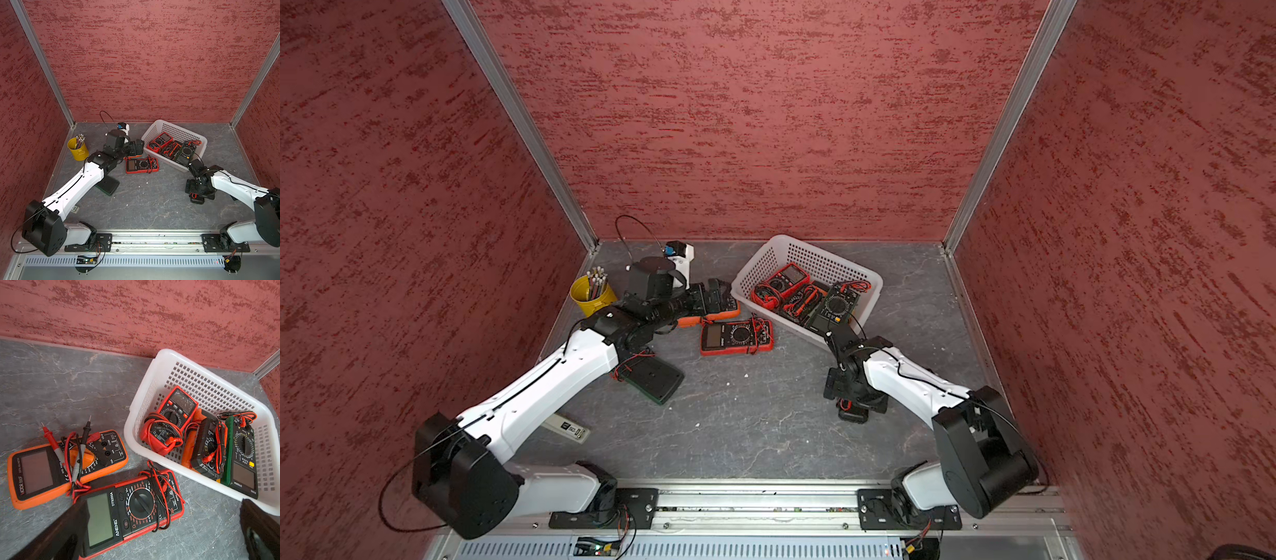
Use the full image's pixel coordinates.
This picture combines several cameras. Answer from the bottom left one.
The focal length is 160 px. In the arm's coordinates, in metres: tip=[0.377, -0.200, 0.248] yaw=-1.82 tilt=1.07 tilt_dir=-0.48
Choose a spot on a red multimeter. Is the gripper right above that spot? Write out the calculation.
Red multimeter: pixel (132, 512)
Spot straight below the gripper: (115, 517)
Gap right in the picture ≈ 0.027 m
Gap up in the picture ≈ 0.006 m
Picture right, in the arm's axes = (cos(yaw), sin(yaw)) = (cos(-1.82), sin(-1.82)) = (-0.247, -0.969)
Picture up, in the arm's axes = (-sin(yaw), cos(yaw)) = (0.969, -0.247)
Move = gap right × picture right + gap up × picture up = 0.027 × (-0.247, -0.969) + 0.006 × (0.969, -0.247) = (-0.001, -0.028) m
Goal = tip + move = (0.377, -0.200) + (-0.001, -0.028) = (0.376, -0.228) m
Distance to move = √((-0.001)² + (-0.028)²) = 0.028 m
Lined up (within 0.02 m)? 0.028 ≥ 0.02, so no
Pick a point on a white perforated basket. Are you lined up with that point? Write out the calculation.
White perforated basket: pixel (158, 360)
Spot straight below the gripper: (115, 517)
Gap right in the picture ≈ 0.041 m
Gap up in the picture ≈ 0.284 m
Picture right, in the arm's axes = (cos(yaw), sin(yaw)) = (cos(-1.82), sin(-1.82)) = (-0.247, -0.969)
Picture up, in the arm's axes = (-sin(yaw), cos(yaw)) = (0.969, -0.247)
Move = gap right × picture right + gap up × picture up = 0.041 × (-0.247, -0.969) + 0.284 × (0.969, -0.247) = (0.265, -0.110) m
Goal = tip + move = (0.377, -0.200) + (0.265, -0.110) = (0.642, -0.310) m
Distance to move = √(0.265² + (-0.110)²) = 0.287 m
Lined up (within 0.02 m)? 0.287 ≥ 0.02, so no
